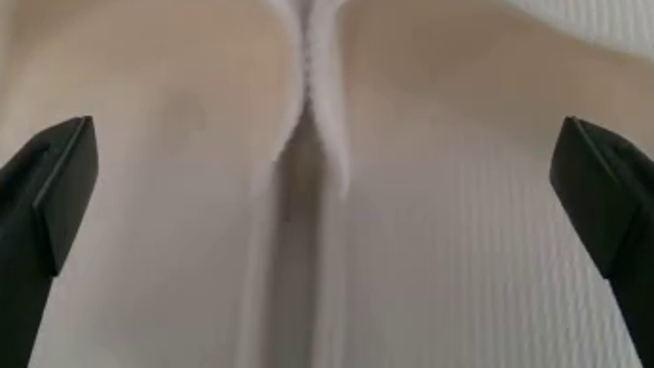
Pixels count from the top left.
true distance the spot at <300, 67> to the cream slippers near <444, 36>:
0.059 metres
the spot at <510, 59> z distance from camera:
0.248 metres
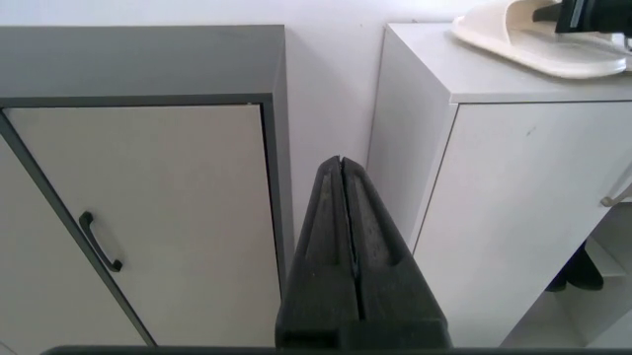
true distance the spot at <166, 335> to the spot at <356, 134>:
0.487 metres
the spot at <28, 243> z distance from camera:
0.386 metres
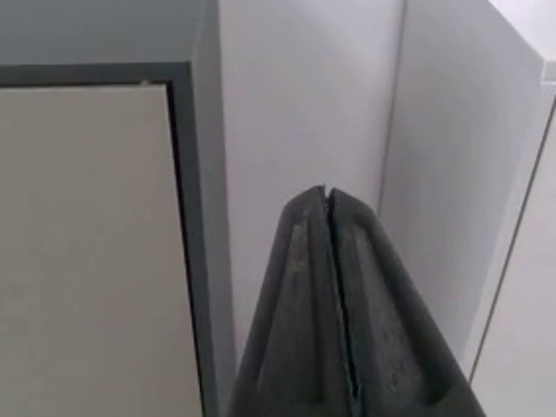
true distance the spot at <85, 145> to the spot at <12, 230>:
0.068 metres
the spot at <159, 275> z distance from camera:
0.360 metres
